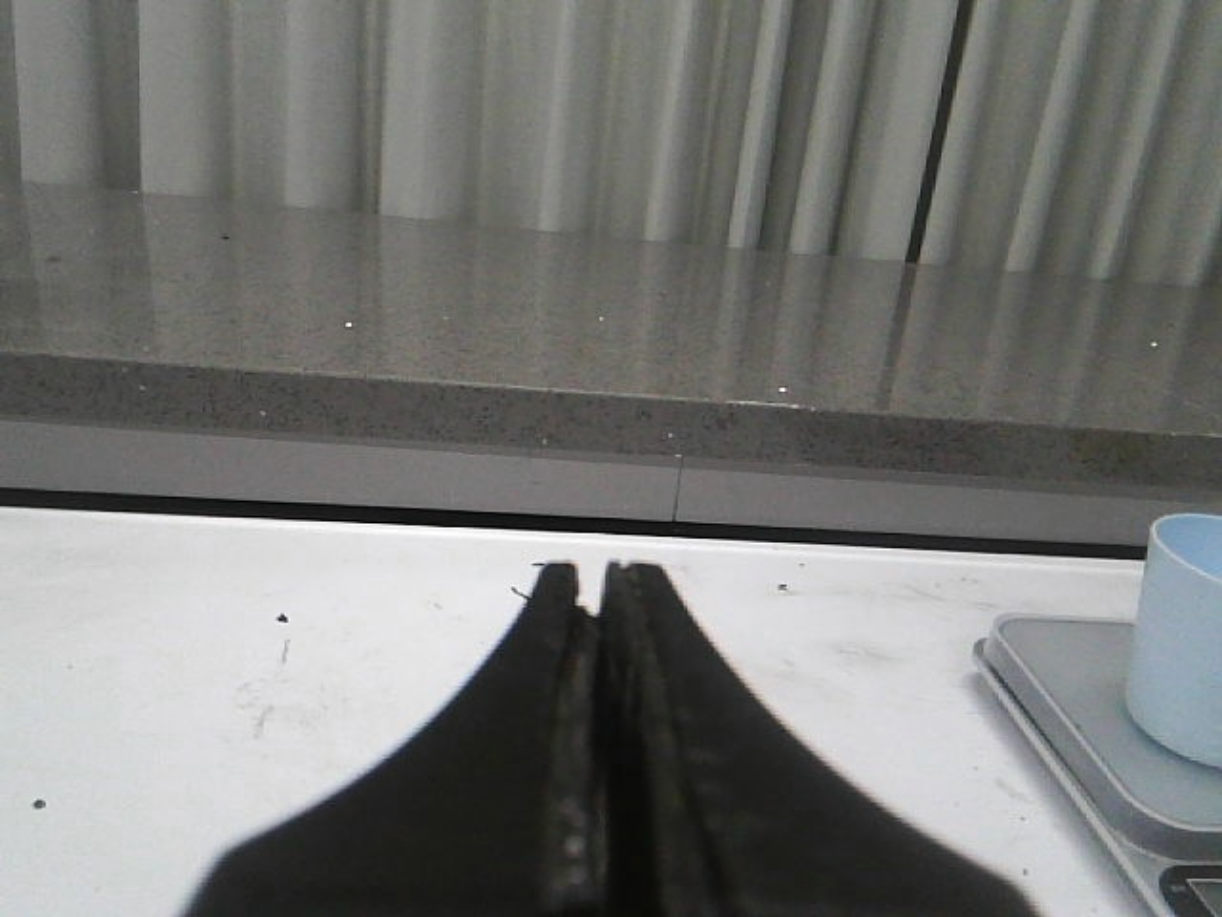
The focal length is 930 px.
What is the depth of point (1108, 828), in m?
0.363
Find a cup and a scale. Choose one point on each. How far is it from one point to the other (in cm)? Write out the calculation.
Cup: at (1173, 692), depth ≈ 37.5 cm
Scale: at (1054, 669), depth ≈ 43.3 cm
Gap in the image plane ≈ 2.1 cm
Depth gap = 43.3 - 37.5 = 5.8 cm
Distance = sqrt(gap in the image plane^2 + depth gap^2) = sqrt(2.1^2 + 5.8^2) = 6.2 cm
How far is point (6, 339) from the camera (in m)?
0.555
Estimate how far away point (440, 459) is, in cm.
58.4
